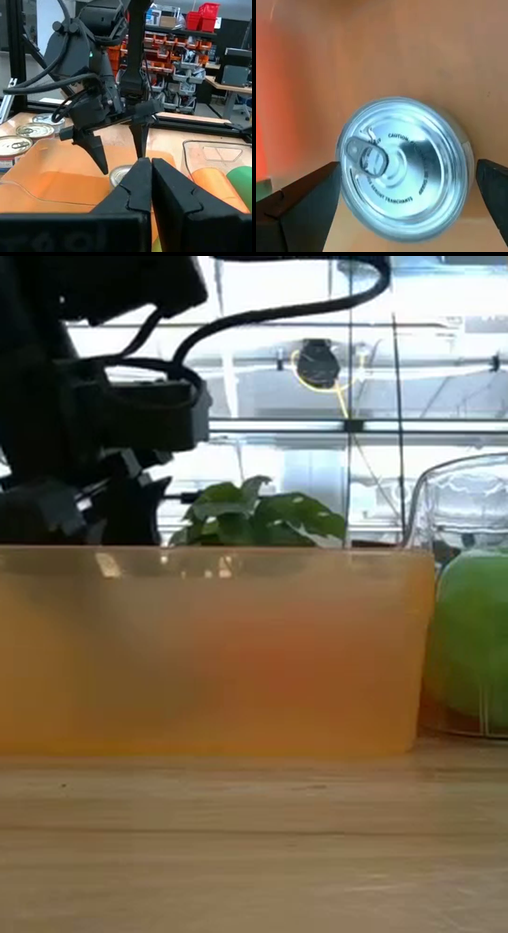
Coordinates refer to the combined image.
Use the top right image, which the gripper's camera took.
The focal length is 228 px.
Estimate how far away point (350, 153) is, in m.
0.124
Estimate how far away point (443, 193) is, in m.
0.106
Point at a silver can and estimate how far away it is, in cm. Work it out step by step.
Location: (399, 150)
Endpoints: (372, 229), (432, 108)
Size in the image = sqrt((432 - 372)**2 + (229 - 108)**2) = 135 px
Real size ~ 7.2 cm
Depth = focal length * real size / size in the image = 228 * 7.2 / 135 = 12.2 cm
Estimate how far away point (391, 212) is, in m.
0.117
